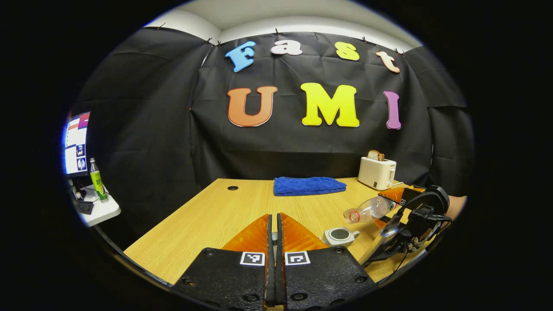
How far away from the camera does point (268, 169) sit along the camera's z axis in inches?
29.61

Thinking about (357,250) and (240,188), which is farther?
(240,188)

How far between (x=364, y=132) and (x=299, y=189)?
20.53 inches

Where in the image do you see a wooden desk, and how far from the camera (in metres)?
[207,216], 0.343 metres

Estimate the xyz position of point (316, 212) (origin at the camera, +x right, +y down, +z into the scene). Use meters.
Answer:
(0.134, 0.199, 0.401)

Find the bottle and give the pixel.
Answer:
(368, 210)

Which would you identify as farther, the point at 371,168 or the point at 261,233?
the point at 371,168

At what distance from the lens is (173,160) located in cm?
61.8

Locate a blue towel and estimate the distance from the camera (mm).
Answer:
[309, 186], 568 mm

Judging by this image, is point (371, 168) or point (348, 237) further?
point (371, 168)

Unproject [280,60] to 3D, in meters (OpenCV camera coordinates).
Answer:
(0.033, -0.716, 0.683)

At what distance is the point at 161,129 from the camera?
52.8 cm

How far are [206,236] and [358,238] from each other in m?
0.373

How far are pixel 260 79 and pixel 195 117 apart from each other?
0.485m

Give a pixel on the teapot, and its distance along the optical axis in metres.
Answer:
(339, 236), 0.207 metres

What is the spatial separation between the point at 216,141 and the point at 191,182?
333 millimetres

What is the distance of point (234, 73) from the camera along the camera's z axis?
72.9cm

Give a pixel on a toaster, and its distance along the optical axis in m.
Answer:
(376, 172), 0.514 m

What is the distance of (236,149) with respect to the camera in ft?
2.436

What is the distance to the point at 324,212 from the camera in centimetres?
39.6

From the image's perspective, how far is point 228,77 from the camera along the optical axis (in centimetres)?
72.8

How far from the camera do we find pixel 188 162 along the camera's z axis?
719 millimetres
